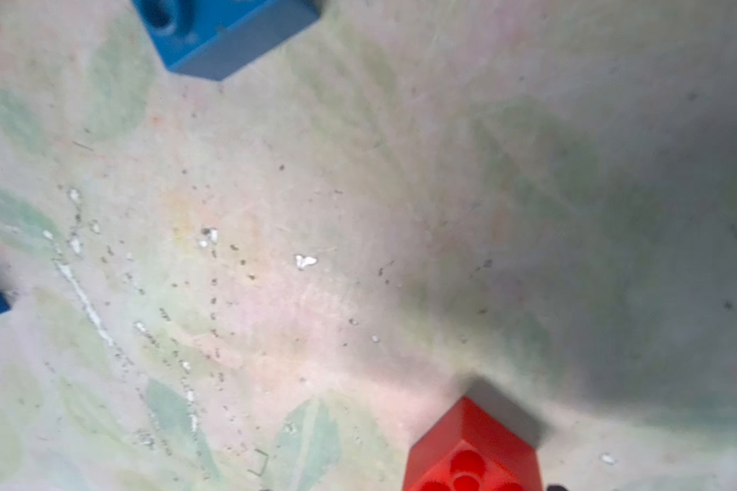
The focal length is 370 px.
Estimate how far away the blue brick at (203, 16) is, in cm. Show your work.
Actual size ≈ 3.6 cm
Edge pixels: (140, 16), (318, 16)
Size in pixels = 318 - 140 = 178 px
Distance = focal length × actual size / size in pixels = 370 × 3.6 / 178 = 7.5 cm
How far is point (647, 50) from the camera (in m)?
0.08
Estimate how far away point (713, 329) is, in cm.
10.1
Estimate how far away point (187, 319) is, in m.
0.13
